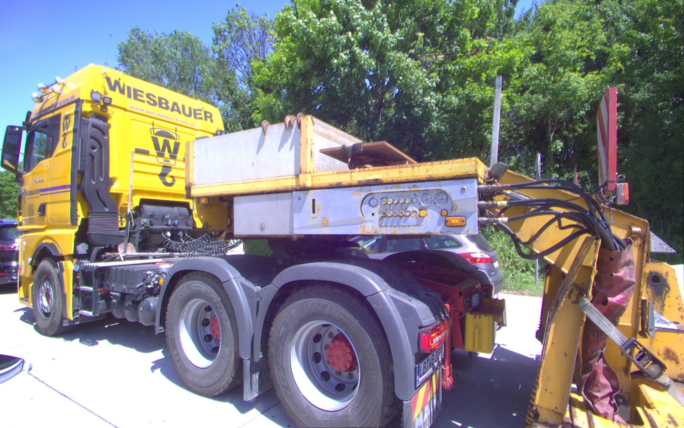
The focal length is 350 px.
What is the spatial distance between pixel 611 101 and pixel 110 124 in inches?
220

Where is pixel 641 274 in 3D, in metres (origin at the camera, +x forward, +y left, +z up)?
(1.77, -1.51, -0.26)

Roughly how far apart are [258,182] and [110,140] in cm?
348

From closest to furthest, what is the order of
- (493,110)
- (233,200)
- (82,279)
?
1. (493,110)
2. (233,200)
3. (82,279)

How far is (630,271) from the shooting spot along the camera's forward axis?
5.69ft

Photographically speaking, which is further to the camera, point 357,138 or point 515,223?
point 357,138

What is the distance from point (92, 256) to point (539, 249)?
17.2 ft

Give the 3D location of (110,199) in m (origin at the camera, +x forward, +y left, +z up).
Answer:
(4.78, 3.17, 0.28)

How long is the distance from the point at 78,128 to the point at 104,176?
2.09 ft

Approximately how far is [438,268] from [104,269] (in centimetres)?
402

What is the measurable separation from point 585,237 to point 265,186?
2101 millimetres

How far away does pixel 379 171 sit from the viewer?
218 centimetres

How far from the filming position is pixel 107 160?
4726mm

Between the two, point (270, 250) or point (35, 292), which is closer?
point (270, 250)

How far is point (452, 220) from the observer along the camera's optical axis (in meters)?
1.97

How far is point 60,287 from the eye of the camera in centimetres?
457

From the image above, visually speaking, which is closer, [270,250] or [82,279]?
[270,250]

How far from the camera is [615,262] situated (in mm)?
1684

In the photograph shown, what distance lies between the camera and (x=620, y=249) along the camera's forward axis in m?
1.70

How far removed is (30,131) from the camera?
5.48 metres

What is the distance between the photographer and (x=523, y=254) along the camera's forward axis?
6.50 ft

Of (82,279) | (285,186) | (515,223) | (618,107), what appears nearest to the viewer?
(618,107)

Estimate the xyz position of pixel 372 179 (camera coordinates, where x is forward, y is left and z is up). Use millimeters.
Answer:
(2165, -185, 244)
